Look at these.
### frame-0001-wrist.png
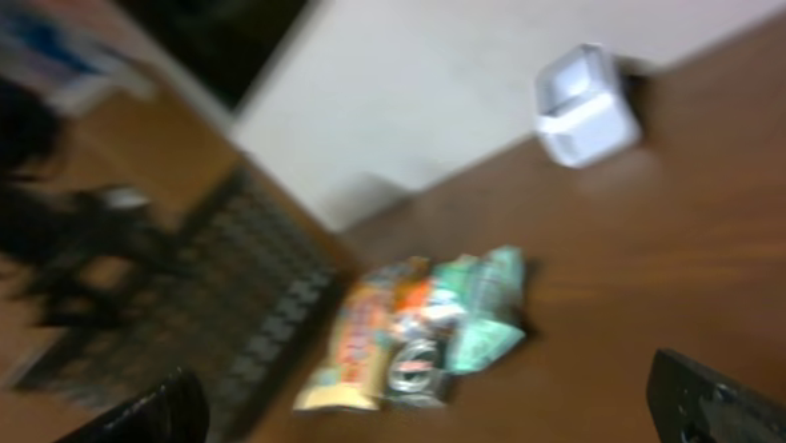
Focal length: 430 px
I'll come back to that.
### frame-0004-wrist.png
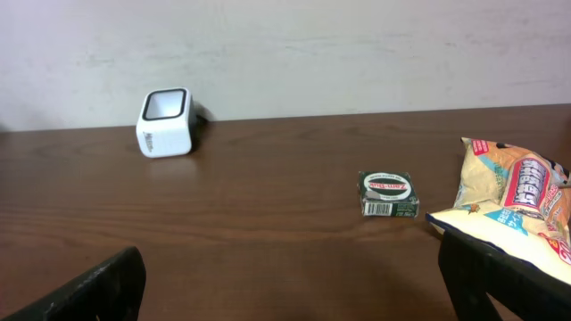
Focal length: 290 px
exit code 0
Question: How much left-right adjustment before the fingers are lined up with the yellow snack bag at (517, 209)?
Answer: 216 millimeters right

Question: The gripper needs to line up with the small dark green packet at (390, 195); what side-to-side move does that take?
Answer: 125 millimeters right

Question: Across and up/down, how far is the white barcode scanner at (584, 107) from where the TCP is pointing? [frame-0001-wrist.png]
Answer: 172 millimeters right, then 9 millimeters up

